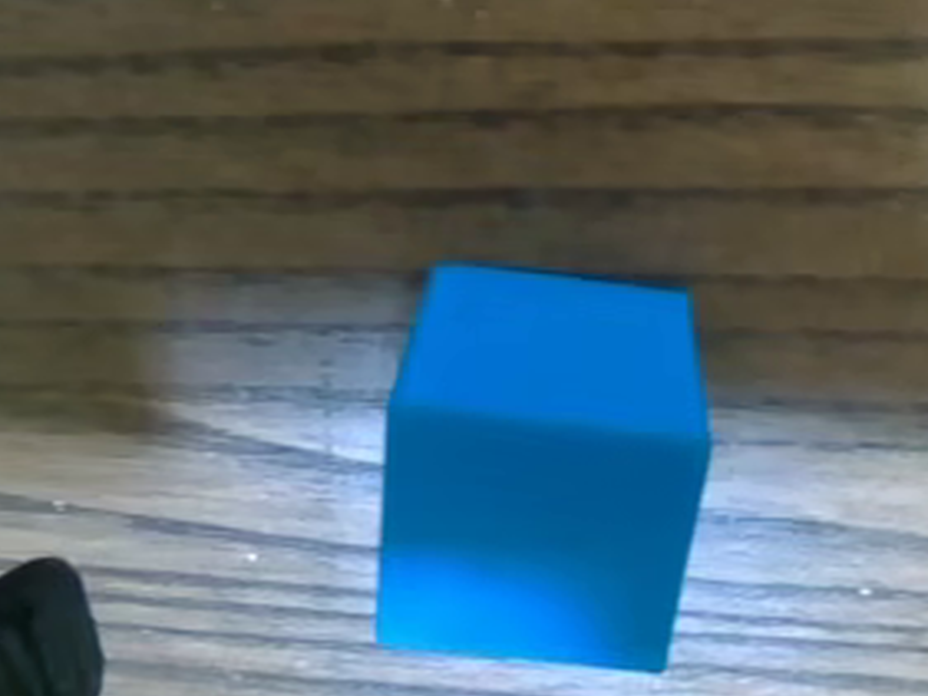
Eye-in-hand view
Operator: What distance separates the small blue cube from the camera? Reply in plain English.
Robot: The depth of the small blue cube is 8.5 centimetres.
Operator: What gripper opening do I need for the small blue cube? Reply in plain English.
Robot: The width across the small blue cube works out to 2.5 centimetres.
